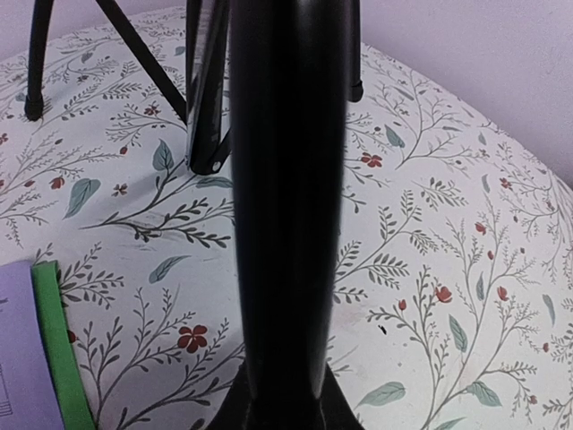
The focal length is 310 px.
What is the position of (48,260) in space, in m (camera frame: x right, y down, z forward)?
(-0.129, 0.027, 0.132)

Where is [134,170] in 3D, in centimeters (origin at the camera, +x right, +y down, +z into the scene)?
(-9.7, -2.6, 18.2)

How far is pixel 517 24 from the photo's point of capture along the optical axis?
0.29 meters

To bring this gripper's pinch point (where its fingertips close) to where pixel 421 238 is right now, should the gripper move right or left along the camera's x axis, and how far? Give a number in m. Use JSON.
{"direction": "right", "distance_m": 0.091}

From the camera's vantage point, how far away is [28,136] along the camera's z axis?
0.605 ft

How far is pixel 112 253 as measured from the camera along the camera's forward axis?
0.471 feet

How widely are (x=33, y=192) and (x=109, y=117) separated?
0.09 meters

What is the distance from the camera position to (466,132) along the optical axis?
304 millimetres

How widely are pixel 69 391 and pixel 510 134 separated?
571 millimetres

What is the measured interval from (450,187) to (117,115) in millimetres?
282

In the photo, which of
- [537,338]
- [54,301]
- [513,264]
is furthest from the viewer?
[513,264]

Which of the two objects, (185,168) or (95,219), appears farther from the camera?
(185,168)

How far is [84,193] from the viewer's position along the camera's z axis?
0.536ft

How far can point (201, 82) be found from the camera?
120 millimetres

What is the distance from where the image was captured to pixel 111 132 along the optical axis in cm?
20.1

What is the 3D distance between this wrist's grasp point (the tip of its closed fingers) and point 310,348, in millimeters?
52

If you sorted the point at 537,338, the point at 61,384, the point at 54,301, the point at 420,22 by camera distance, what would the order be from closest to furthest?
the point at 61,384 → the point at 54,301 → the point at 537,338 → the point at 420,22

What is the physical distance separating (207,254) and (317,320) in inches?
4.60

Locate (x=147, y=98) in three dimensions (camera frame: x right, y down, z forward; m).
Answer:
(-0.119, -0.098, 0.235)

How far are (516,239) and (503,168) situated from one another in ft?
0.35

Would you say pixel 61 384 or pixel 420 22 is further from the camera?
pixel 420 22

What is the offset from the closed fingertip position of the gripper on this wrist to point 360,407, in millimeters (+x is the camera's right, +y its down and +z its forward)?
(35, 38, 24)

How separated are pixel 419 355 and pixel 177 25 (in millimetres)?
463

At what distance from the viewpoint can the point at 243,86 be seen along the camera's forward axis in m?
0.04

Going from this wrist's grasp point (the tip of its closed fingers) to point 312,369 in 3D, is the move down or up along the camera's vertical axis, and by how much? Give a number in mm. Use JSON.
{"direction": "up", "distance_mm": 22}

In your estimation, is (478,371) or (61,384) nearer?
(61,384)

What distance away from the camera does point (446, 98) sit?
358 millimetres
